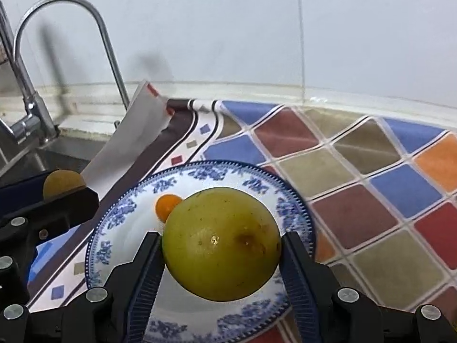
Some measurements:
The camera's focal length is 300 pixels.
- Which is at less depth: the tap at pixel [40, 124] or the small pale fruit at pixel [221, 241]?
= small pale fruit
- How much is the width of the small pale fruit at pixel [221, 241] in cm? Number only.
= 4.4
